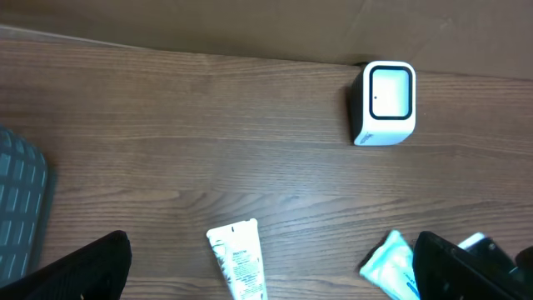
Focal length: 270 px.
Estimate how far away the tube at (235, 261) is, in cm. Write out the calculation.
Actual size ≈ 6.2 cm
Edges: (219, 264), (262, 258)
Size in pixels = √((262 − 219)² + (264 − 258)²) = 43 px
Depth = focal length × actual size ÷ size in pixels = 270 × 6.2 ÷ 43 = 38.9 cm
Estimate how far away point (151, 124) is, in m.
0.446
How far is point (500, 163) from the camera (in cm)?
50.5
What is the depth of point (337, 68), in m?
0.524
